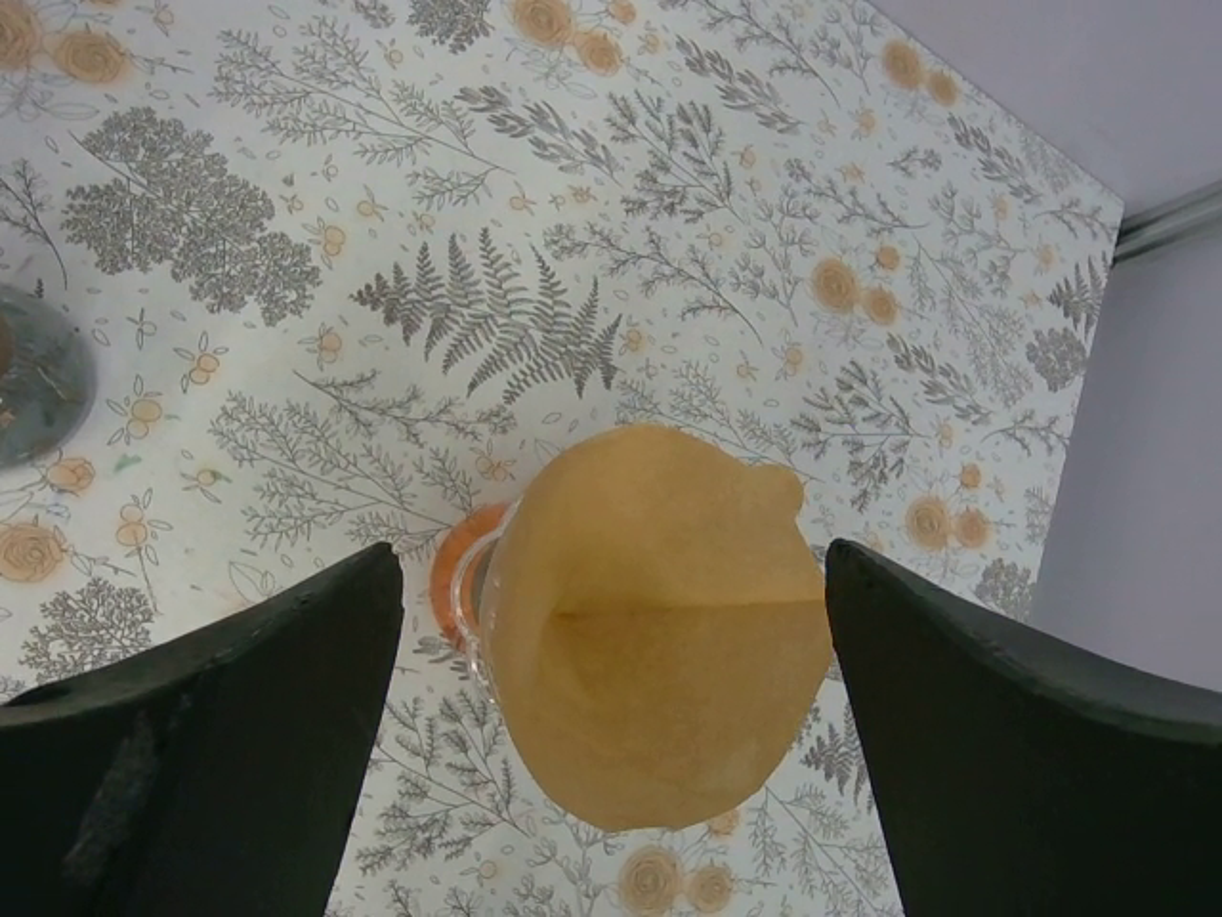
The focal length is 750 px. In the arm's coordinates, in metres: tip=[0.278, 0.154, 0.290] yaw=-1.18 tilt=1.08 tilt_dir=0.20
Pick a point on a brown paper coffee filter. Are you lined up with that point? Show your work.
Brown paper coffee filter: pixel (659, 640)
Spot straight below the gripper: (541, 573)
Gap right in the picture ≈ 0.054 m
Gap up in the picture ≈ -0.022 m
Picture right, in the arm's axes = (cos(yaw), sin(yaw)) = (cos(-1.18), sin(-1.18)) = (0.381, -0.925)
Picture up, in the arm's axes = (-sin(yaw), cos(yaw)) = (0.925, 0.381)
Move = gap right × picture right + gap up × picture up = 0.054 × (0.381, -0.925) + (-0.022) × (0.925, 0.381) = (0.000, -0.058) m
New position = tip + move = (0.278, 0.154) + (0.000, -0.058) = (0.278, 0.096) m
Distance to move = √(0.000² + (-0.058)²) = 0.058 m
Lined up (within 0.02 m)? 0.058 ≥ 0.02, so no
